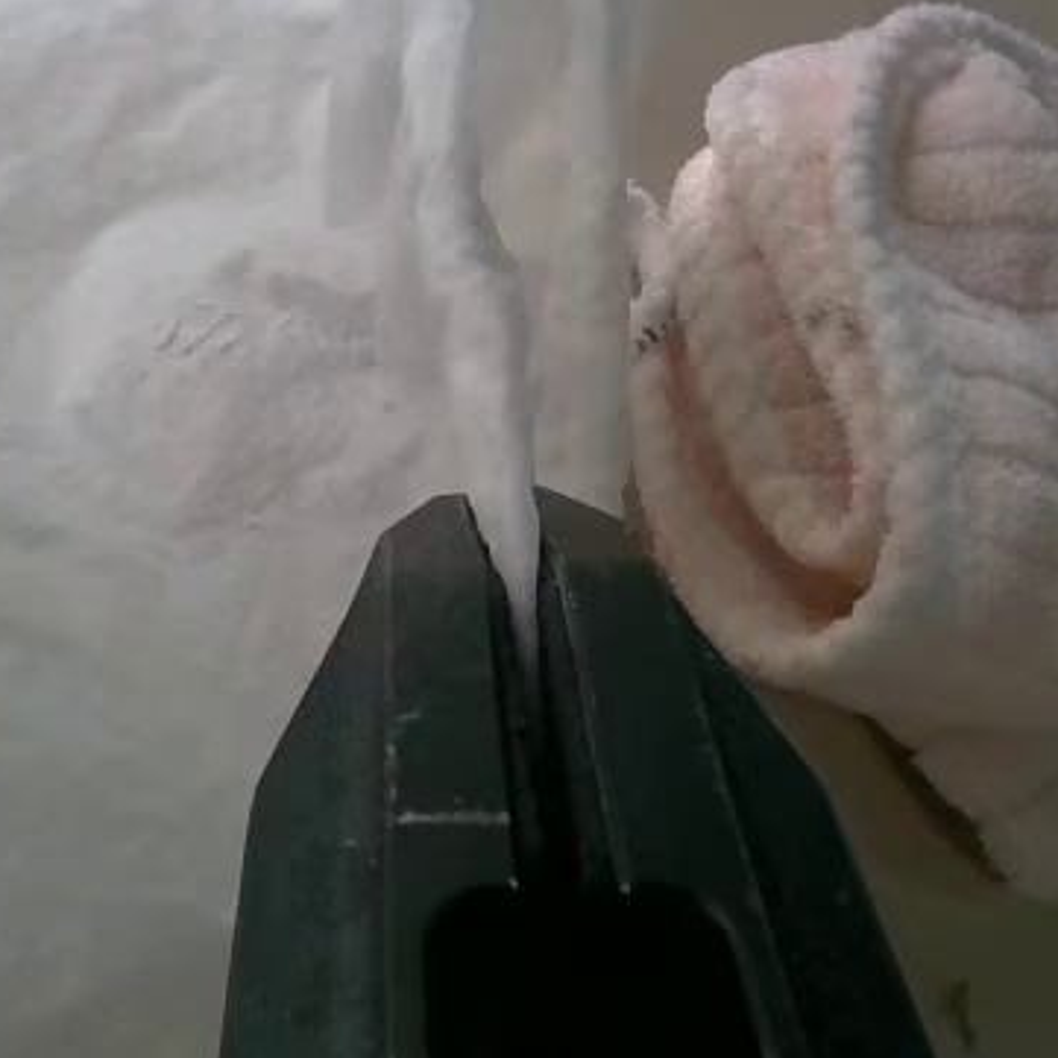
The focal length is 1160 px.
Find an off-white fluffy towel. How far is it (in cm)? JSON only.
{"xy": [980, 326], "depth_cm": 14.6}
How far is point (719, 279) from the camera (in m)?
0.165
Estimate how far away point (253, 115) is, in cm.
19.5
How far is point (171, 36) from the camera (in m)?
0.205
